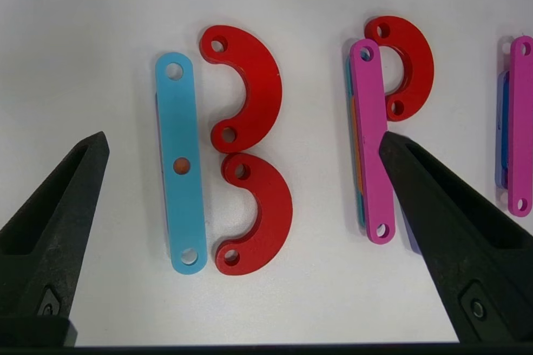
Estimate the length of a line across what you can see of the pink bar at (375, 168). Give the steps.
True span ≈ 13.0 cm
Endpoints: (363, 39), (383, 244)
Span in pixels = √((383 - 363)² + (244 - 39)²) = 206 px
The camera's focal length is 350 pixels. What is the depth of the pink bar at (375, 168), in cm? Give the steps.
Distance = focal length · true span / span in pixels = 350 · 13.0 / 206 = 22.1 cm
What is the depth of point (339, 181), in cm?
22.7
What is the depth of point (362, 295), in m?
0.23
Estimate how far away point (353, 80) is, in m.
0.22
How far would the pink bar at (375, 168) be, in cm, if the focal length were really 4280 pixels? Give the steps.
Distance = focal length · true span / span in pixels = 4280 · 13.0 / 206 = 270.1 cm
